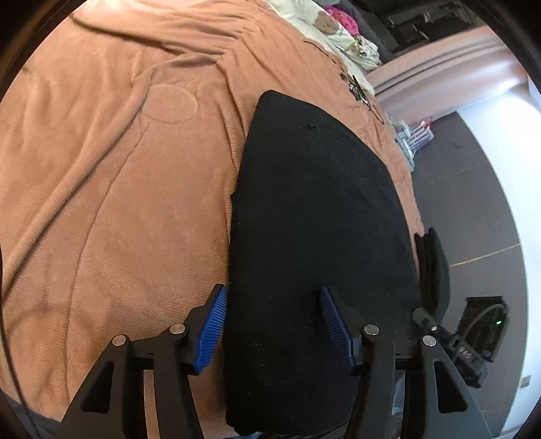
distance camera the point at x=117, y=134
about 10.1 centimetres
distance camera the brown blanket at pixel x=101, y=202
about 9.0 centimetres
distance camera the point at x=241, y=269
about 12.1 centimetres
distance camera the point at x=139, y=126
about 11.6 centimetres
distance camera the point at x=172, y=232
about 11.7 centimetres
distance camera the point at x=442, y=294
about 40.8 centimetres
